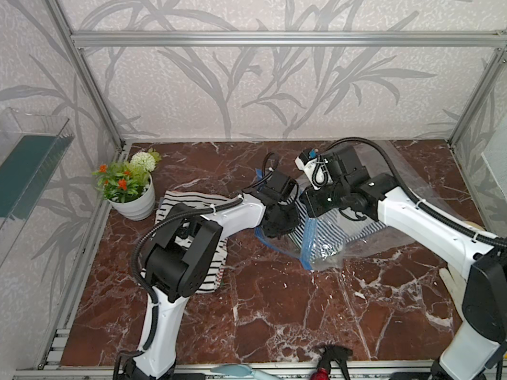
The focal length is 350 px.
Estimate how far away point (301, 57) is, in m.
1.033
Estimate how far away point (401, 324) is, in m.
0.848
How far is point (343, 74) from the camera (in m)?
1.078
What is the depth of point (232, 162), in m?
1.184
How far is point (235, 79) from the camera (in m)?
1.089
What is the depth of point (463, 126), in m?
1.193
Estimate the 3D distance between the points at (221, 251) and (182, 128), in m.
0.518
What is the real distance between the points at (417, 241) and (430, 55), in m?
0.688
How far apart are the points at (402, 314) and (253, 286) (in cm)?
37.2
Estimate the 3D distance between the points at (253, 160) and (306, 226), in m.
0.408
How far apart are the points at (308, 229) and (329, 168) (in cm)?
20.0
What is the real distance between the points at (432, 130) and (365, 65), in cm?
38.4
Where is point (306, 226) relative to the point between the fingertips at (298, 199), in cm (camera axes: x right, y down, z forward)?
1.6, 6.1, -2.8
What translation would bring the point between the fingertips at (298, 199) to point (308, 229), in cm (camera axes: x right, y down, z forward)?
1.9, 6.7, -3.2
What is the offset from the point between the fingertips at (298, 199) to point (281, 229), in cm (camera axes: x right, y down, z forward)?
-4.3, 7.7, 2.4
